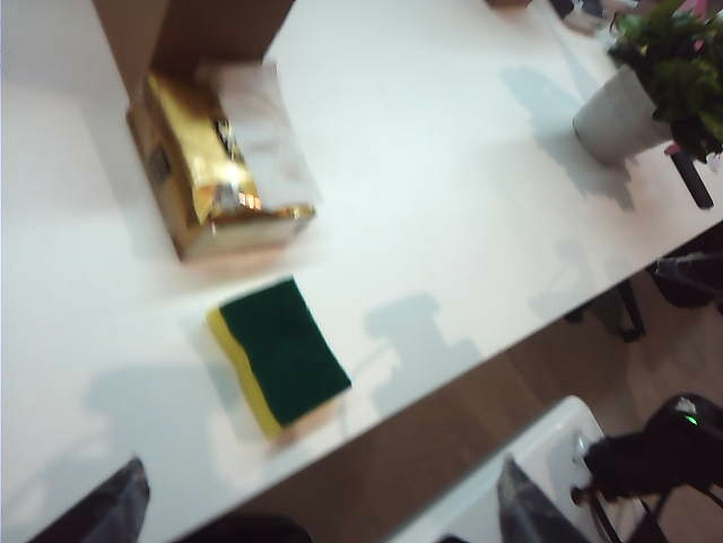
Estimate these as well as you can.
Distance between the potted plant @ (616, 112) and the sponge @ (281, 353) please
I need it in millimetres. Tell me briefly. The actual distance between the potted plant @ (616, 112) and the sponge @ (281, 353) is close to 755 millimetres.
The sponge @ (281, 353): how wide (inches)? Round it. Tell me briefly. From the image, the width of the sponge @ (281, 353) is estimated at 3 inches.
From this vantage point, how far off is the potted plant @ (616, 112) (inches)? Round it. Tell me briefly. The depth of the potted plant @ (616, 112) is 34 inches.
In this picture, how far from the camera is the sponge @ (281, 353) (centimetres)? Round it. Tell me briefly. The range from the camera to the sponge @ (281, 353) is 38 centimetres.
